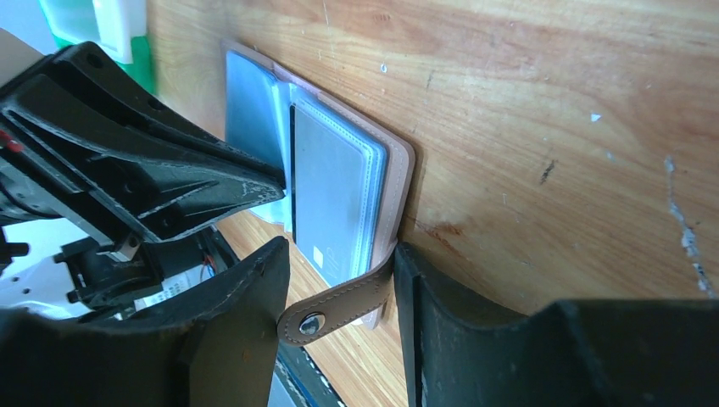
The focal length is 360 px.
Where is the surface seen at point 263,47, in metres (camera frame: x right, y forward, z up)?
(-0.049, 0.192, 0.082)

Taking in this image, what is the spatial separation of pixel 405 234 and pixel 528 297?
52 mm

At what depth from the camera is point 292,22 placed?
0.16 m

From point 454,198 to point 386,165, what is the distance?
3.0 cm

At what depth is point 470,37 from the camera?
96mm

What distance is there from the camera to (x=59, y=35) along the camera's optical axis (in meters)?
0.35

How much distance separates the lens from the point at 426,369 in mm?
81

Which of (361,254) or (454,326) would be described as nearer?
(454,326)

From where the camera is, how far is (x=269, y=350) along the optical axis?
11.4cm

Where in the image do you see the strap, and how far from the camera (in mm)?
(339, 300), 130 mm

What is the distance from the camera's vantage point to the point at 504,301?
117 millimetres

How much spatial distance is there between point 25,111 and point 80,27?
28.3 cm

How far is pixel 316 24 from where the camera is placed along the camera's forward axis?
148 millimetres

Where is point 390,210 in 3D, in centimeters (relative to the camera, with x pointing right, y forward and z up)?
(1.4, 14.3, -0.4)

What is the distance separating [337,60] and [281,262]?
0.269 feet

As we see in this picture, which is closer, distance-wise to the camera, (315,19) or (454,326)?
(454,326)

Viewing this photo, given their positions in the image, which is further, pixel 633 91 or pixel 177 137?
pixel 177 137

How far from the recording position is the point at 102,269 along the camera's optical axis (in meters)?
0.40
